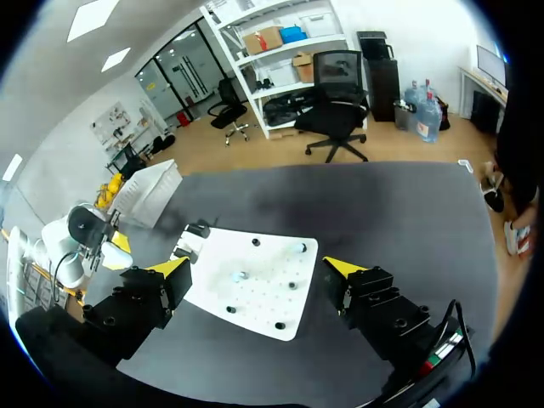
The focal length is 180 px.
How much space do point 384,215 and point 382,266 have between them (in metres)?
0.09

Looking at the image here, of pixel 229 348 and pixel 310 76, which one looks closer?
pixel 229 348

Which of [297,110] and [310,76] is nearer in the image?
[310,76]

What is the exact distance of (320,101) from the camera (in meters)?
1.44

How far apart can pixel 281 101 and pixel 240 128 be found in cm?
85.6

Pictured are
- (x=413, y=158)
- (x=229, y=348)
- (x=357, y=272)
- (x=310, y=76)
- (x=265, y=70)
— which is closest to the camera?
(x=357, y=272)

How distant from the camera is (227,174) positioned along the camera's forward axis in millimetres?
492

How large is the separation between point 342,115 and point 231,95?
1.53m

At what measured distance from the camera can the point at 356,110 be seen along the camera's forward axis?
39.94 inches

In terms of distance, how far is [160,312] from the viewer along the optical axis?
58 millimetres

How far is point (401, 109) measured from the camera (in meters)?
1.19

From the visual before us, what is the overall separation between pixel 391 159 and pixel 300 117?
33.23 inches

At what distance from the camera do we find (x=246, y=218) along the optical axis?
357 millimetres

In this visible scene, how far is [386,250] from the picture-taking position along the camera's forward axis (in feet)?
0.69

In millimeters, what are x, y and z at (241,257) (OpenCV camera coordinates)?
(-34, 100, 294)

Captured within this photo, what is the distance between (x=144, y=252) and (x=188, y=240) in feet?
0.62

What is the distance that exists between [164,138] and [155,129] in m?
0.68

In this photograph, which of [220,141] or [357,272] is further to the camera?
[220,141]

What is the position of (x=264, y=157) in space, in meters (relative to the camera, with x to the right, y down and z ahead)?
(0.029, -0.417, 1.831)

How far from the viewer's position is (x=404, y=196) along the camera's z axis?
246 mm

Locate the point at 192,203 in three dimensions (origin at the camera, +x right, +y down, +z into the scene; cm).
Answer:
(-18.9, 1.5, 46.7)

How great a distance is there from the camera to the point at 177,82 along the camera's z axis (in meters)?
3.32

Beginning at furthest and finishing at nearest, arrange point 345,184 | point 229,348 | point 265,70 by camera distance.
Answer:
1. point 265,70
2. point 345,184
3. point 229,348
